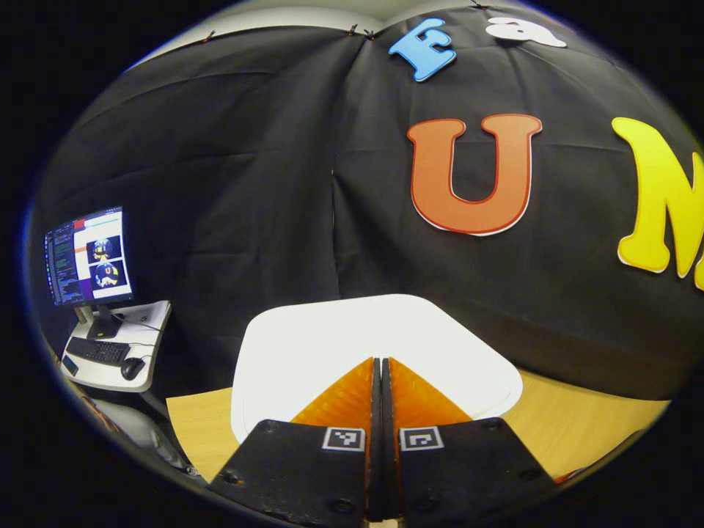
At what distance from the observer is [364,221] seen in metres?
0.65

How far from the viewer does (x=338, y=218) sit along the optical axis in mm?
700

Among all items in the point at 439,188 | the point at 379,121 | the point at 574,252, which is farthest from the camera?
the point at 379,121

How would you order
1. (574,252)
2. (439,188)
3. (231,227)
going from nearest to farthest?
(574,252) < (439,188) < (231,227)

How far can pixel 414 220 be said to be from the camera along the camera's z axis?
532mm

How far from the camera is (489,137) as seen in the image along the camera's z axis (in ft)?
1.13

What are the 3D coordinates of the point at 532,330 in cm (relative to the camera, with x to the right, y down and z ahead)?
(35.5, 15.1, 34.7)

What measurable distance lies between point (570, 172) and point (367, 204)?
0.49 metres

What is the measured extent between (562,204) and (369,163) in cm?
48.2

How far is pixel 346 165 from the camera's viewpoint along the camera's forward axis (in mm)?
633

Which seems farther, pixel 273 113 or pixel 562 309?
pixel 273 113

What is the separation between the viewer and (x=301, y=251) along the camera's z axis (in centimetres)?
72.1

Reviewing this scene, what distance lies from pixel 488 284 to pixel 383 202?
1.129ft

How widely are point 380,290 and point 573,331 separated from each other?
530 mm

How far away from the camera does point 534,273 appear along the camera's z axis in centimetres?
33.4

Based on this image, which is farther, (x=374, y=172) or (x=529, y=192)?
(x=374, y=172)

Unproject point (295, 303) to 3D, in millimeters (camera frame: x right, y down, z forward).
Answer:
(-194, 147, 764)

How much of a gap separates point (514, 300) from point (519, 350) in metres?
0.14

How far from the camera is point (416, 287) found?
57.6 centimetres

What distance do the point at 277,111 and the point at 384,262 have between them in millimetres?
643

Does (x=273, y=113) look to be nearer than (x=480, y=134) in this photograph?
No

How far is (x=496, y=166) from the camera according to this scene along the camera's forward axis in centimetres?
35.5

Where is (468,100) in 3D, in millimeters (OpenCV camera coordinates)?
(241, -424, 354)
